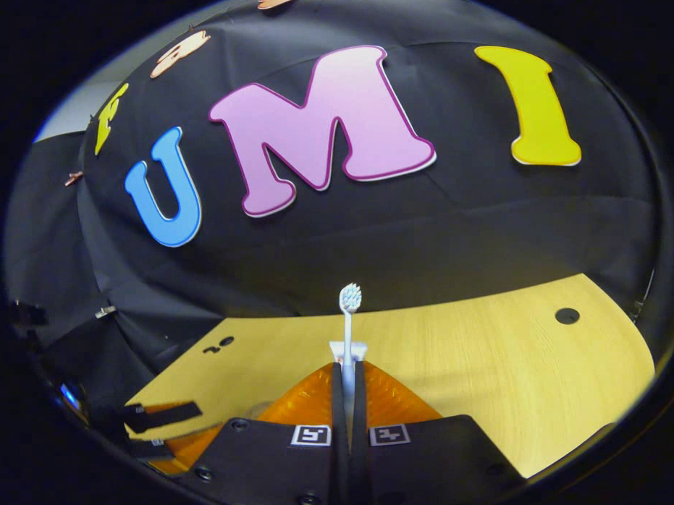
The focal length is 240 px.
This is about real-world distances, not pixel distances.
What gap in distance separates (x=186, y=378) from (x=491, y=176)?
0.847 meters

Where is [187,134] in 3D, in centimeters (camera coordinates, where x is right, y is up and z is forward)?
(-31.9, 28.8, 35.6)

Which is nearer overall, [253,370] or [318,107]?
[318,107]

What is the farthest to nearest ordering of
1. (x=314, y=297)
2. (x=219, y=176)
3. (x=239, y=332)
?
(x=239, y=332) → (x=314, y=297) → (x=219, y=176)

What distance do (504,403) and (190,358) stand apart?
0.761 m

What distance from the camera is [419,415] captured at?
0.070 m

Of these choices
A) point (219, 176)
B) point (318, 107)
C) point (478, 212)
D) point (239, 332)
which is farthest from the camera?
point (239, 332)

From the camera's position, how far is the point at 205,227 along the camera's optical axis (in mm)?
474

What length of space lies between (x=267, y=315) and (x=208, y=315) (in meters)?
0.267

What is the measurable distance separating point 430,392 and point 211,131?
2.098ft

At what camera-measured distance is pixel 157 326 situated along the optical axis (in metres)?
0.664

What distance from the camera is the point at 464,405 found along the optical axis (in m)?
0.213

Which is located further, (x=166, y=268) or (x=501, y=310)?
(x=166, y=268)

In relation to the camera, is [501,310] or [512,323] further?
[501,310]

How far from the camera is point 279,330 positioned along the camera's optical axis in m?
0.585

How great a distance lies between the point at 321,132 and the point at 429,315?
449 mm

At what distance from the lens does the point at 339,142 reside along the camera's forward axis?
0.333m

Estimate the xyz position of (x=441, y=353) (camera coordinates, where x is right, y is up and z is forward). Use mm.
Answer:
(179, -195, 334)

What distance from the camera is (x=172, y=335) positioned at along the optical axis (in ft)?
2.270

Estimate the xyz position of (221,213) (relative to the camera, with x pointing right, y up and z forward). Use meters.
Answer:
(-0.246, 0.095, 0.446)

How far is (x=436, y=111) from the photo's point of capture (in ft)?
0.899

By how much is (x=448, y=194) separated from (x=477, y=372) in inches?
12.84

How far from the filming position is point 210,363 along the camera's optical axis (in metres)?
0.491
